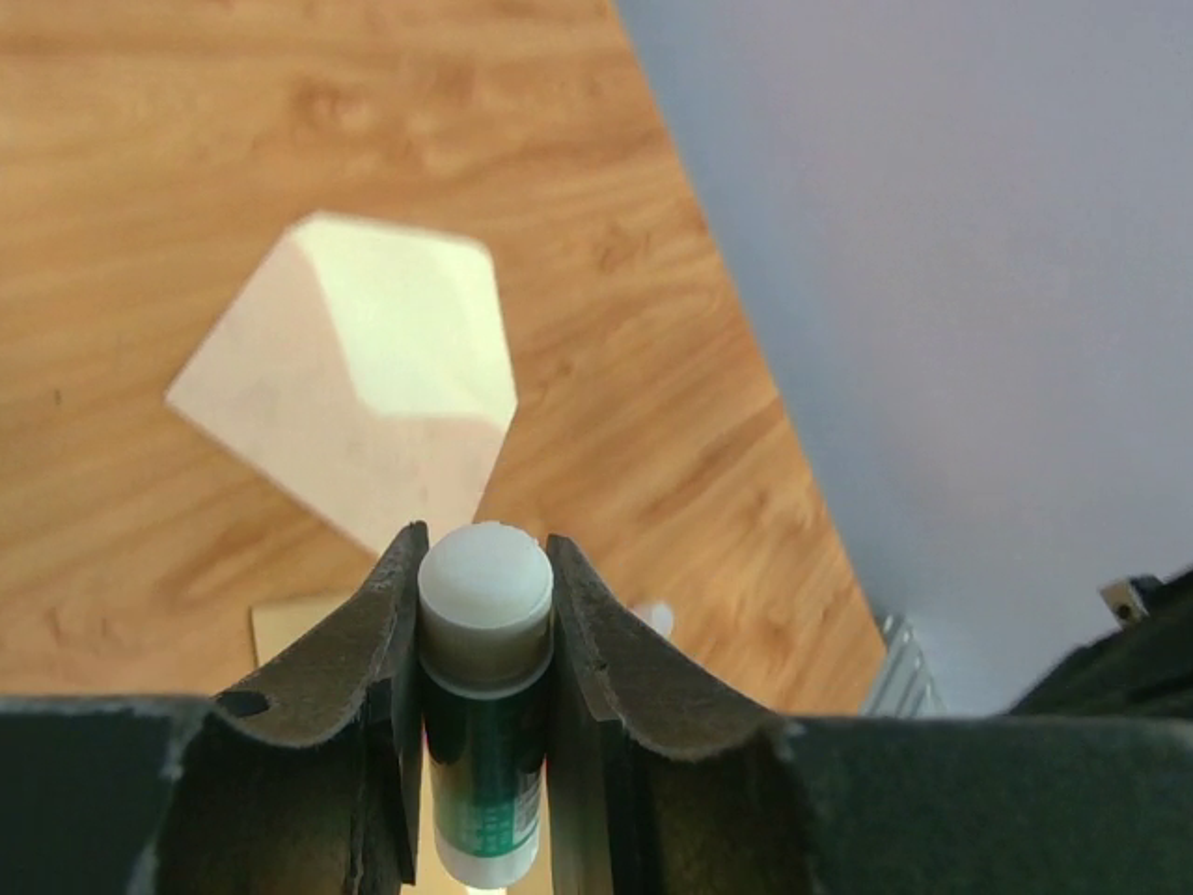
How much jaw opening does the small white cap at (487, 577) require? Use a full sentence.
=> From the image, the width of the small white cap at (487, 577) is estimated at 1.7 centimeters.
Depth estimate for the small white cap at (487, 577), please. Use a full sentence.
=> From the viewpoint of this photo, the small white cap at (487, 577) is 10.6 centimeters away.
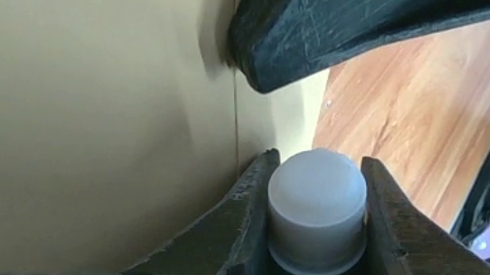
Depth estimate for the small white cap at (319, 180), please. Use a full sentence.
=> From the viewpoint of this photo, the small white cap at (319, 180) is 10.5 centimeters away.
